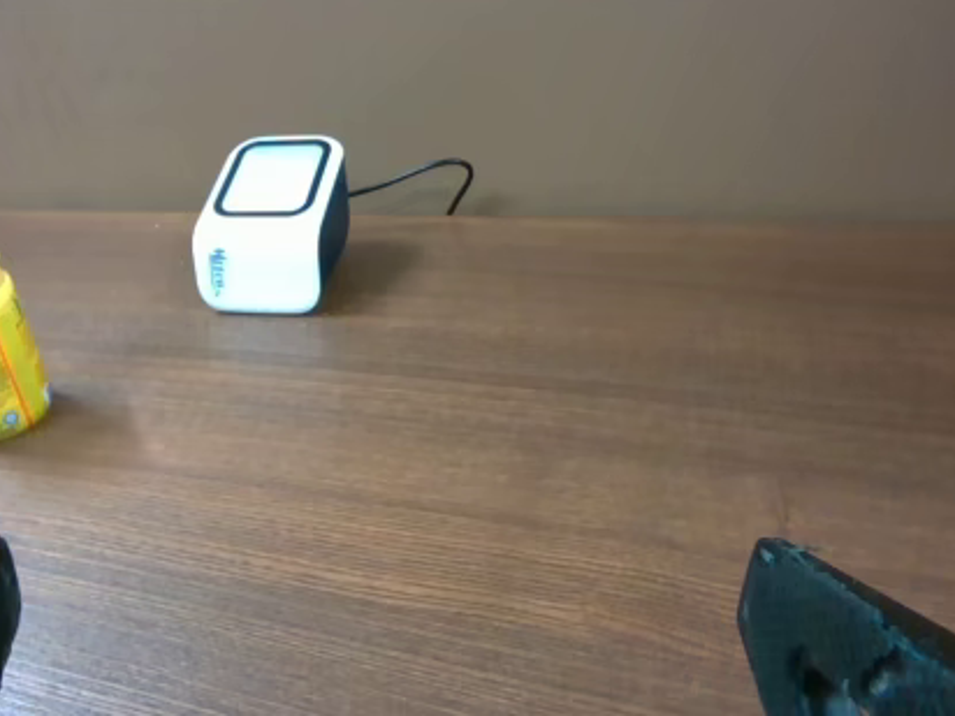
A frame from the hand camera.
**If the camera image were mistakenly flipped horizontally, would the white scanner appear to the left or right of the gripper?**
Right.

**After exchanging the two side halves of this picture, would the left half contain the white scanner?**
No.

